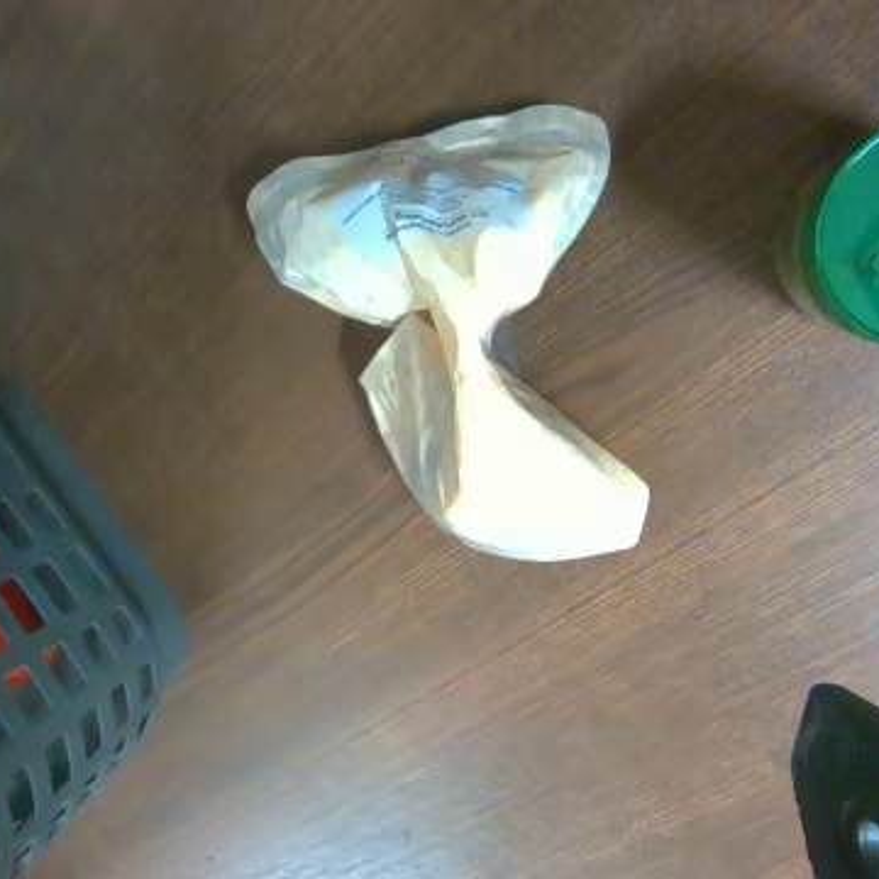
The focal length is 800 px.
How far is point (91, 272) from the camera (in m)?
0.402
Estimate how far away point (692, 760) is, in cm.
35.4
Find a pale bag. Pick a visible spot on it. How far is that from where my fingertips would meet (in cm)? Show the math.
Where the fingertips would meet: pixel (391, 727), depth ~ 9.5 cm
Pale bag: pixel (418, 230), depth ~ 26.9 cm
Forward = object depth - fingertip depth = 26.9 - 9.5 = 17.4 cm
Right of the fingertips ~ 0.9 cm
Down from the fingertips ~ -10.5 cm
Straight-line distance = sqrt(forward**2 + right**2 + down**2) = sqrt(17.4**2 + 0.9**2 + (-10.5)**2) = 20.3 cm
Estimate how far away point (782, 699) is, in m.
0.336
